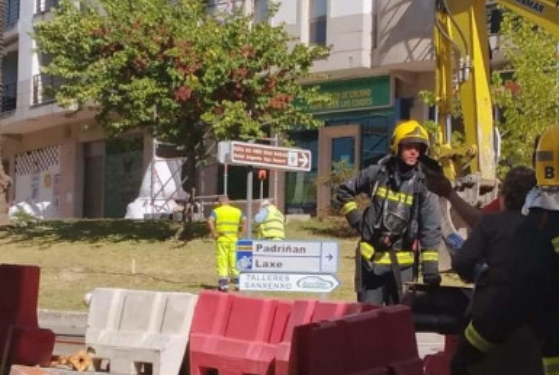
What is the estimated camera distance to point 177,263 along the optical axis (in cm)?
2510

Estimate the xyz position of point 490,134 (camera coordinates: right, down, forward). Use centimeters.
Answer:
(207, -52, 1263)

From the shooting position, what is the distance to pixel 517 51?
82.2ft

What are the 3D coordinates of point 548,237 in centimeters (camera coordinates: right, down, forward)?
(99, 18, 470)

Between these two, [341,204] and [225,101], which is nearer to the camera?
[341,204]

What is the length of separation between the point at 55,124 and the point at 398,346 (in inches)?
1594

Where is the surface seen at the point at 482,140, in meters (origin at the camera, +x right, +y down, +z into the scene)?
(1.99, -0.46, 12.57)

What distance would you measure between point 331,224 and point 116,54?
6518mm

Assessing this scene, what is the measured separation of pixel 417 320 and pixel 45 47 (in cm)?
2311

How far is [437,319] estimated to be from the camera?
8.26m

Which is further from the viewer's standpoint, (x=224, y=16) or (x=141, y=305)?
(x=224, y=16)

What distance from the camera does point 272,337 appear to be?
949 cm

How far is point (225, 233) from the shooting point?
66.6 feet

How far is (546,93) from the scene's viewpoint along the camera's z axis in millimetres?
23843

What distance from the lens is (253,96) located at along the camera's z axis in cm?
2793

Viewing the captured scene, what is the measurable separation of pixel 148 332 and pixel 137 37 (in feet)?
60.2

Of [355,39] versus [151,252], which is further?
[355,39]

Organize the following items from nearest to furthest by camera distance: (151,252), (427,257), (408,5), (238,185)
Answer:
(427,257) → (151,252) → (408,5) → (238,185)

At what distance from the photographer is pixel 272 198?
37.0m

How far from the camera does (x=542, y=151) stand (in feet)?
15.8

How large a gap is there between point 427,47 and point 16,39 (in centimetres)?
2121

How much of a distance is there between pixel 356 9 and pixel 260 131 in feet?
26.0

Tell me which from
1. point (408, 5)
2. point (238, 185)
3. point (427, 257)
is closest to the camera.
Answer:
point (427, 257)
